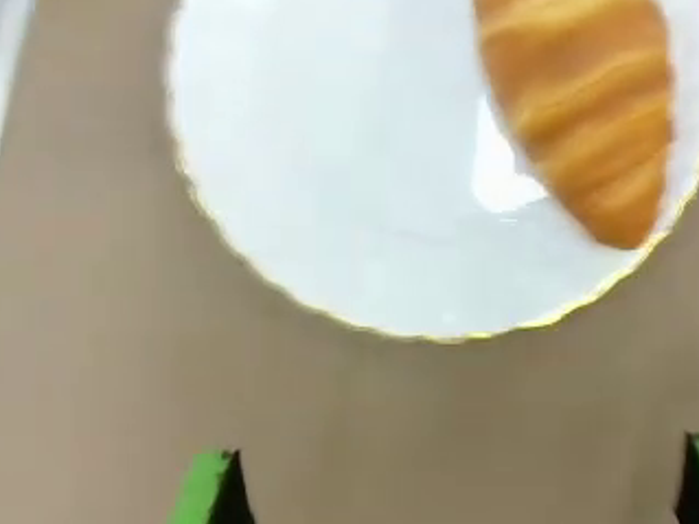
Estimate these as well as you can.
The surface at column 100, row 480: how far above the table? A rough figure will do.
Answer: Around 0 centimetres
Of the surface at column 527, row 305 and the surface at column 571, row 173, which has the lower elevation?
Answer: The surface at column 527, row 305
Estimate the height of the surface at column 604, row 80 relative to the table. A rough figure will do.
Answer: Around 4 centimetres
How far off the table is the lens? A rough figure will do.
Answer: Around 32 centimetres
